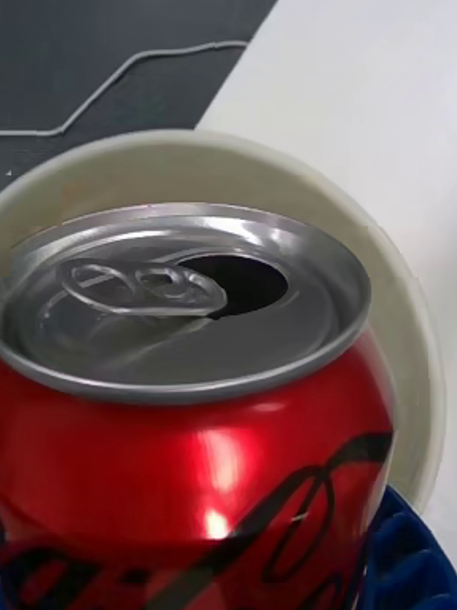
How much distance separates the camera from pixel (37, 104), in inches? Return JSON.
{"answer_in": 50.2}
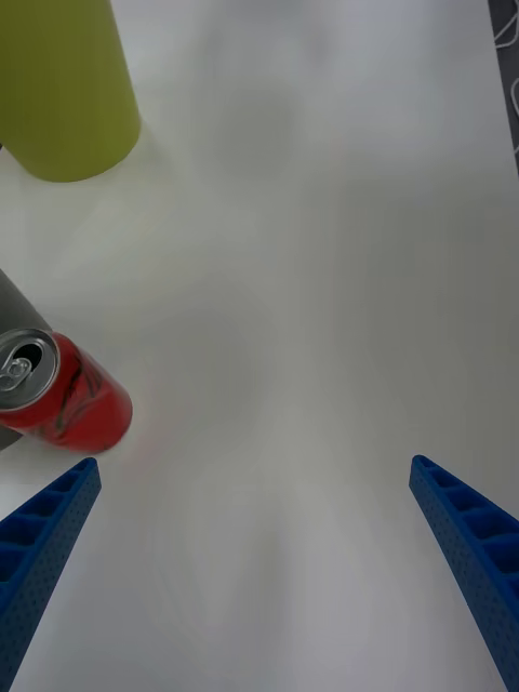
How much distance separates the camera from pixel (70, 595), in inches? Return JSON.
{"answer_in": 12.3}
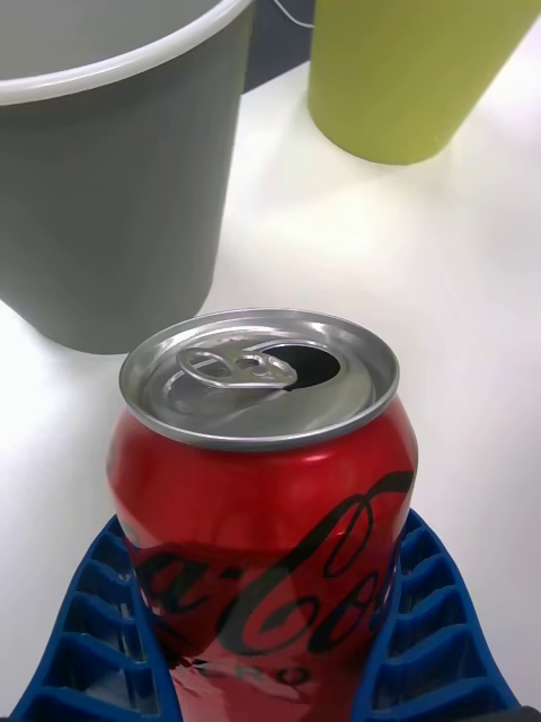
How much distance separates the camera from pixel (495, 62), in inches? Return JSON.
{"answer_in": 13.7}
